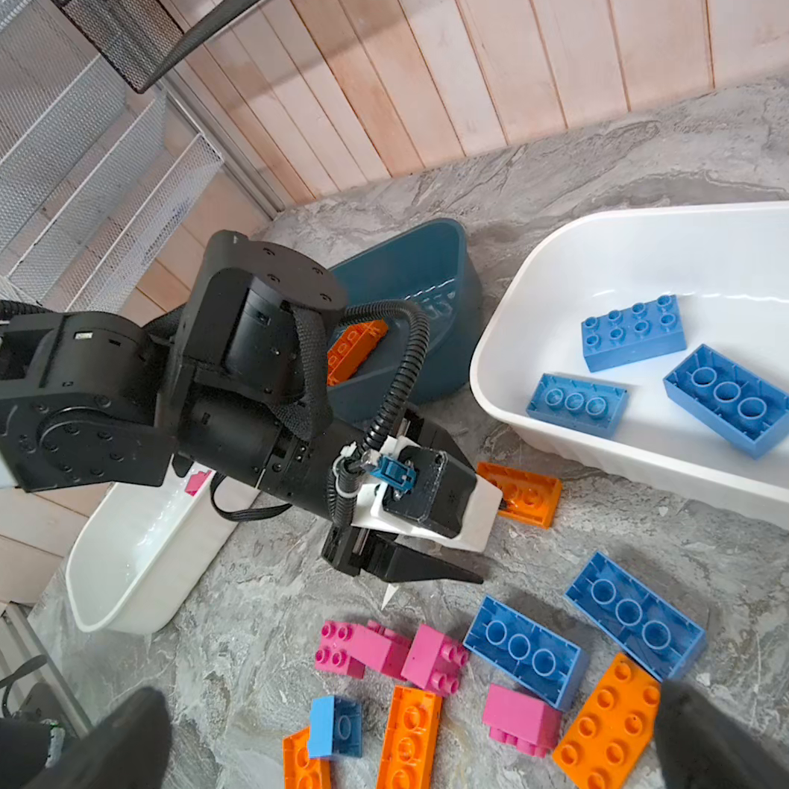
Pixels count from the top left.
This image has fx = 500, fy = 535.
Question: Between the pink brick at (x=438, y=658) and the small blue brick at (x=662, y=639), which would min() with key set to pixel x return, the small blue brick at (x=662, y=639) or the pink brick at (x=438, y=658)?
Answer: the pink brick

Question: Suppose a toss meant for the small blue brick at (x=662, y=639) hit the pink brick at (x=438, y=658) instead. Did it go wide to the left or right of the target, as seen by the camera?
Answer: left

